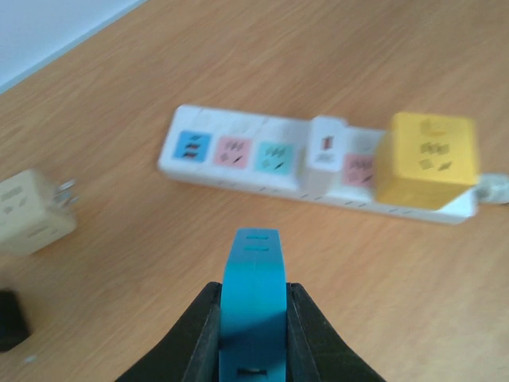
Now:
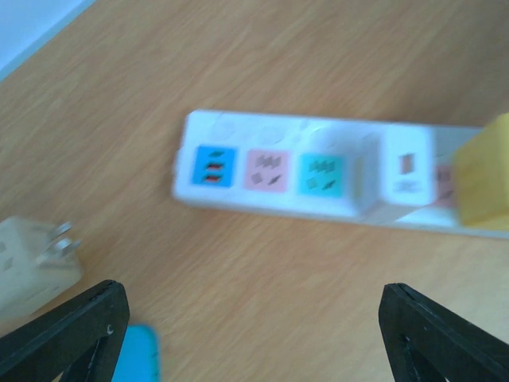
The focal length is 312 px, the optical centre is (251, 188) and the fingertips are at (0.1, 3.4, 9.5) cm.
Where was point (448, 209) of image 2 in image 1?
[367, 188]
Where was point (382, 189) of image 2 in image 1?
[308, 160]
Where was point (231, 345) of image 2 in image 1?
[191, 289]
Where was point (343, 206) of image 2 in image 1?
[288, 182]
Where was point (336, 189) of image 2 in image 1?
[284, 168]
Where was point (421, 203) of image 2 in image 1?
[334, 169]
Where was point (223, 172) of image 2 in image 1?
[199, 151]
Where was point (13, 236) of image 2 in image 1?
[29, 182]
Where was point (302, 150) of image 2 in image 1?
[261, 139]
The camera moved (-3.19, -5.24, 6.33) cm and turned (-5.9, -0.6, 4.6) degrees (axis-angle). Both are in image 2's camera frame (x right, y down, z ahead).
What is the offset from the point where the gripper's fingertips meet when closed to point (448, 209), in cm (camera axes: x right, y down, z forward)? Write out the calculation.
Same point in image 1: (367, 188)
Lens distortion: small
Without the rotation = (367, 188) rotated by (5.9, 0.6, -4.6) degrees = (370, 146)
Disparity in x = 370 - 448 = -78 px
Pixels from centre = 370 - 251 = 119 px
Depth = (focal length * move right - pixels from centre * move ahead) / disparity = (312 * (-3.19) - 119 * 6.33) / (-78) = (-995.28 - 753.27) / (-78) = -1748.55 / (-78) = 22.4 cm
Right of the camera ~ 14.3 cm
Down from the camera ~ 1.5 cm
From the fingertips = (right, down, depth) - fingertips = (14.3, 1.5, 22.4) - (0.1, 3.4, 9.5) = (14.2, -1.9, 12.9) cm
Is that point where the fingertips would close? no
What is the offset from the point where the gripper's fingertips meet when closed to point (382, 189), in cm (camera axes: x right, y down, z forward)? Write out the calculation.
Same point in image 1: (308, 160)
Lens distortion: small
Without the rotation = (308, 160) rotated by (5.9, 0.6, -4.6) degrees = (309, 122)
Disparity in x = 309 - 382 = -73 px
Pixels from centre = 309 - 251 = 58 px
Depth = (focal length * move right - pixels from centre * move ahead) / disparity = (312 * (-3.19) - 58 * 6.33) / (-73) = (-995.28 - 367.14) / (-73) = -1362.42 / (-73) = 18.7 cm
Right of the camera = (x - centre x) * depth / focal length = (382 - 251) * 18.7 / 312 = 7.9 cm
Down from the camera = (y - centre y) * depth / focal length = (189 - 188) * 18.7 / 312 = 0.1 cm
From the fingertips = (right, down, depth) - fingertips = (7.9, 0.1, 18.7) - (0.1, 3.4, 9.5) = (7.8, -3.3, 9.2) cm
Is that point where the fingertips would close? no
